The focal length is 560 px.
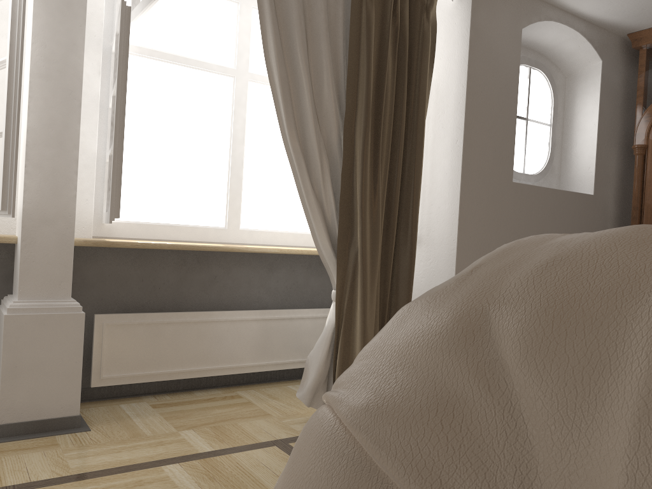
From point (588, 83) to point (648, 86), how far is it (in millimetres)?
351

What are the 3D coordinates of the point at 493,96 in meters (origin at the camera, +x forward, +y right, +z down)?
(3.04, 0.90, -0.80)

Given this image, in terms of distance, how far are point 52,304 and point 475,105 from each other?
224 centimetres

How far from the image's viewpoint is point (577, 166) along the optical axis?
3.70 meters

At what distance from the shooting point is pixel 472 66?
2.93m

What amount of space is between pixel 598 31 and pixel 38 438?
12.5ft

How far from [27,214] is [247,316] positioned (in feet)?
4.15

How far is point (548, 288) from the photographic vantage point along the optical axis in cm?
40

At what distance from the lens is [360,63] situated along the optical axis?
8.74 ft

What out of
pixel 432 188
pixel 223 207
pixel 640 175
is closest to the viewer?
pixel 432 188

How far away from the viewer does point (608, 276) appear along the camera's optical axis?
39 cm

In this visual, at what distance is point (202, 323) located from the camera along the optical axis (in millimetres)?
3002

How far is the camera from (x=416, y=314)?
1.58ft

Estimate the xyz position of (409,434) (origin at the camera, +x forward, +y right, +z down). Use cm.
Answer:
(37, 5, 12)

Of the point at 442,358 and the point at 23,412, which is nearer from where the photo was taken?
the point at 442,358

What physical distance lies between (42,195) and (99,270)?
0.59 m

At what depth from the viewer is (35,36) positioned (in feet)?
7.50

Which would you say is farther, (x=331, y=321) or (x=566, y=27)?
(x=566, y=27)

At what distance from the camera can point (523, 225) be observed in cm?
322

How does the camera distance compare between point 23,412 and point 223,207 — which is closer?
point 23,412

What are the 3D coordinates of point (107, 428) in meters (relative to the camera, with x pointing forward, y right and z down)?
(2.42, -0.93, 0.79)

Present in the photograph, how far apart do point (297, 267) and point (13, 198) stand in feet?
5.59

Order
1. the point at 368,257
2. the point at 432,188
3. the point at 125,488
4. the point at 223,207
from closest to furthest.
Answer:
the point at 125,488 → the point at 368,257 → the point at 432,188 → the point at 223,207
